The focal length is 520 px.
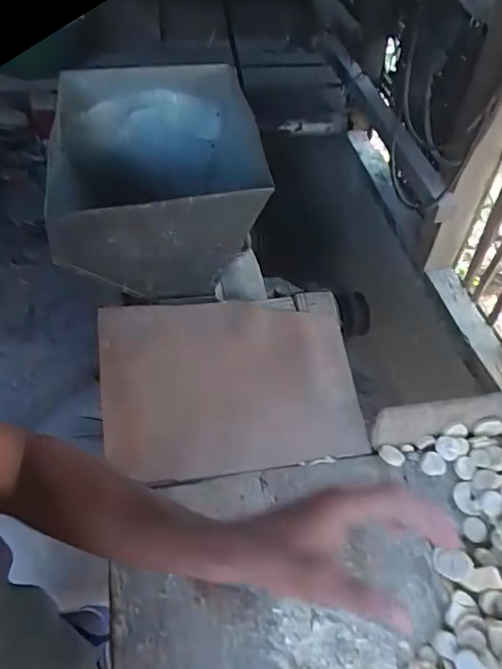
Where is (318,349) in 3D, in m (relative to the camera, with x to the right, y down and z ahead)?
(0.084, 0.018, 0.645)

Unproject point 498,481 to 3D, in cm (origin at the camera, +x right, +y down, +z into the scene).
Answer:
(29.4, 17.4, 62.0)

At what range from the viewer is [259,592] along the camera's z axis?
0.523 m

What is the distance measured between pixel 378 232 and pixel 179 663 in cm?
133.7

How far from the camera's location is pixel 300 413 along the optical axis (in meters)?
0.641

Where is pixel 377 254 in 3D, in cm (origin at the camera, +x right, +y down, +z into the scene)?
(39.0, -24.6, 160.7)

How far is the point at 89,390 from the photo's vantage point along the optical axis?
1676 millimetres

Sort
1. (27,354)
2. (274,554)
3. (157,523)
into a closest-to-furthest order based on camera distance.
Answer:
(274,554), (157,523), (27,354)

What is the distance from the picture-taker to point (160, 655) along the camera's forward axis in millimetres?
481

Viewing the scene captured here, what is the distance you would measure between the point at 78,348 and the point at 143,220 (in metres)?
1.339

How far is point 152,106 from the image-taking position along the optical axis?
0.700 metres

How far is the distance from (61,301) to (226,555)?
179.4 cm

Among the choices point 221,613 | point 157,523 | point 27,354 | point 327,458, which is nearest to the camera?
point 157,523

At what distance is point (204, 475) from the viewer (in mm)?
601

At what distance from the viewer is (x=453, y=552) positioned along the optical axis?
0.560 meters

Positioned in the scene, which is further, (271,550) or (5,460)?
(5,460)

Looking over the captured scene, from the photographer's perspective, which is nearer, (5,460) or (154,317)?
(5,460)

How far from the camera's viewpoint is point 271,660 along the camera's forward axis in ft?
1.609

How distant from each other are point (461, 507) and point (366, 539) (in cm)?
12.9

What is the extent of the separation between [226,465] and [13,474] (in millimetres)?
260

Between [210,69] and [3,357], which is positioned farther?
[3,357]

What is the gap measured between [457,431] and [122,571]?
16.71 inches

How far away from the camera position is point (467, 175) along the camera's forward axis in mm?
1150
